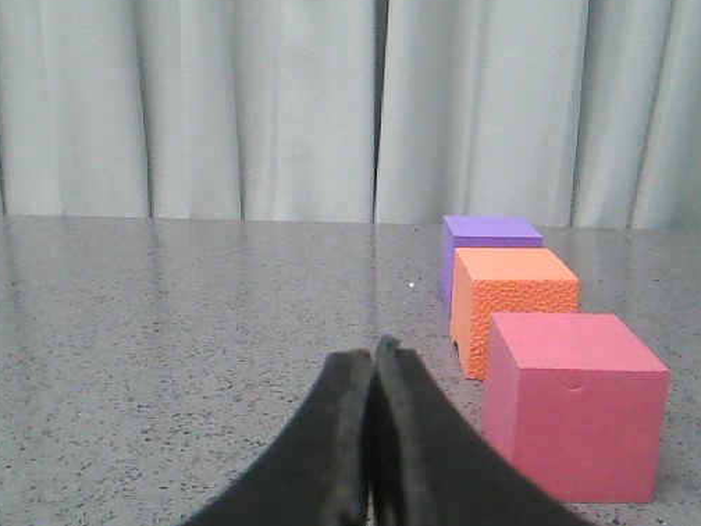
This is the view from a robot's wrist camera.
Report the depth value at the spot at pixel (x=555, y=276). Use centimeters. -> 37.8 centimeters
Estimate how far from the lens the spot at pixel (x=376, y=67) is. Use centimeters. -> 70.0 centimeters
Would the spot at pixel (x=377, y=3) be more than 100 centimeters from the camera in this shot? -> Nope
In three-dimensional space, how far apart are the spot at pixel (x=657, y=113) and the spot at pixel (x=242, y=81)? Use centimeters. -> 42.7 centimeters
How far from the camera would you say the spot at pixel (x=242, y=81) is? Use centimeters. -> 70.4 centimeters
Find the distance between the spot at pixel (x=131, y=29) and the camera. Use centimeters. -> 68.6 centimeters
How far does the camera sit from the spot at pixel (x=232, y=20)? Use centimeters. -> 68.5 centimeters
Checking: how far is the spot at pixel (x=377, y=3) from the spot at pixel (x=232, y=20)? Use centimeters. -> 14.7 centimeters
